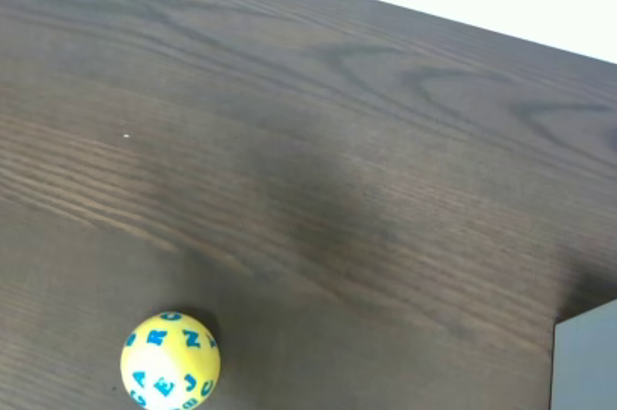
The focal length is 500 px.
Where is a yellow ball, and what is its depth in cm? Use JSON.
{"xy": [170, 354], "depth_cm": 30.5}
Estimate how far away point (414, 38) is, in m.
0.51
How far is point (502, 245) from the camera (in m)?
0.42
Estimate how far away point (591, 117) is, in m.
0.48
